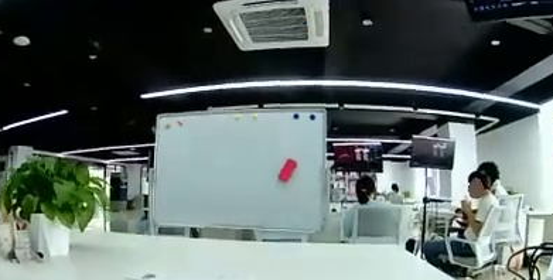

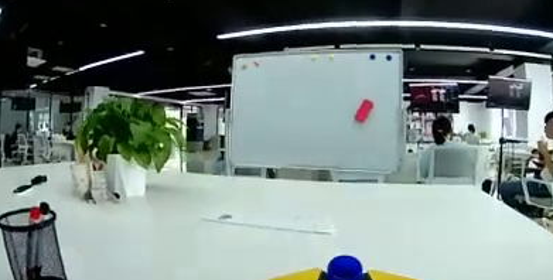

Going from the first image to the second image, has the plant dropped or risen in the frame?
Risen
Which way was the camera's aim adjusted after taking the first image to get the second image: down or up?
Down
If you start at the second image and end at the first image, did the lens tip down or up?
Up
